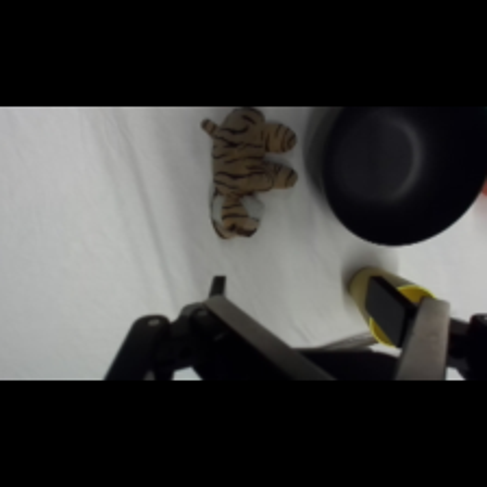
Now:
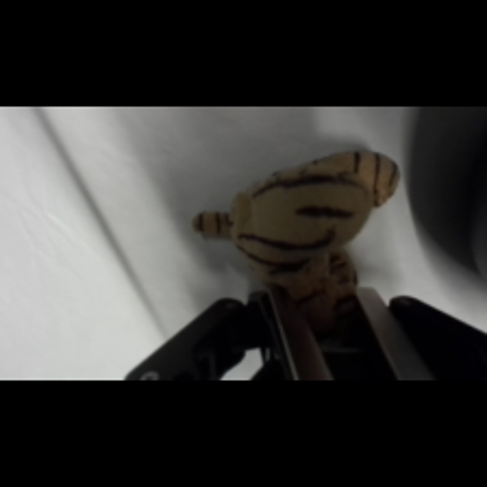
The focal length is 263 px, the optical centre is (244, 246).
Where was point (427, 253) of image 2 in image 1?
[305, 184]
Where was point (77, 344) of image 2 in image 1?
[116, 204]
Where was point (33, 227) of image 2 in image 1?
[111, 130]
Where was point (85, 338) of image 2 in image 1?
[122, 201]
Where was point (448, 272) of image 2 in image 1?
[314, 196]
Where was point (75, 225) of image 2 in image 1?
[134, 134]
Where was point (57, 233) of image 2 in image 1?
[123, 137]
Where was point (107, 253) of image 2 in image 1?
[148, 153]
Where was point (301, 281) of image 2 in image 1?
[242, 166]
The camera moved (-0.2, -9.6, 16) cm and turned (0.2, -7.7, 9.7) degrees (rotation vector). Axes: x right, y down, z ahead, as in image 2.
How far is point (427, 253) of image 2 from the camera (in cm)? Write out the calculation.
In image 1: (305, 184)
Lens distortion: small
Corrected for the turn = (305, 184) rotated by (-0.2, 7.7, -9.7) degrees = (332, 170)
Disparity in x = 332 − 427 = -95 px
Pixels from centre = 332 − 244 = 88 px
Depth = (focal length × move right − pixels from centre × move ahead) / disparity = (263 × (-0.2) − 88 × 16) / (-95) = (-52.6 − 1408) / (-95) = -1460.6 / (-95) = 15.4 cm
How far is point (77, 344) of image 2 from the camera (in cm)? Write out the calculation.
In image 1: (116, 204)
Lens distortion: small
Corrected for the turn = (116, 204) rotated by (-0.2, 7.7, -9.7) degrees = (152, 225)
Disparity in y = 225 − 344 = -119 px
Pixels from centre = 225 − 246 = -21 px
Depth = (focal length × move down − pixels from centre × move ahead) / disparity = (263 × (-9.6) − (-21) × 16) / (-119) = (-2524.8 − (-336)) / (-119) = -2188.8 / (-119) = 18.4 cm
